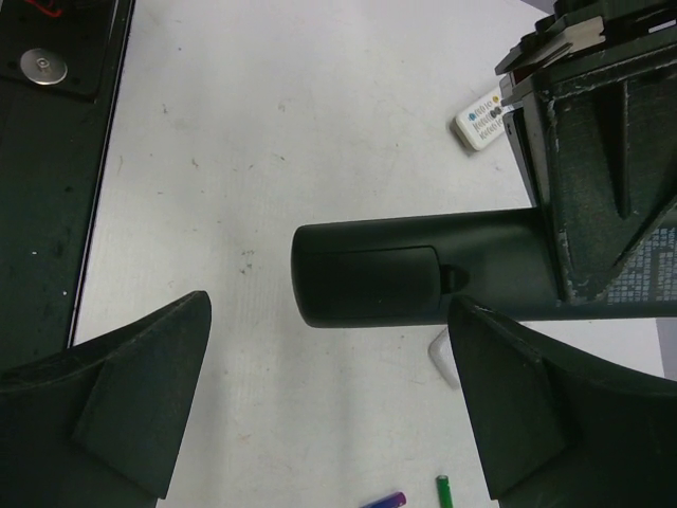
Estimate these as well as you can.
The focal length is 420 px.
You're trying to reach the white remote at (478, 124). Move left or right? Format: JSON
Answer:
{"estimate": "right"}
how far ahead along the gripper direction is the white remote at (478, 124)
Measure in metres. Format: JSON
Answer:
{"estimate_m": 0.341}
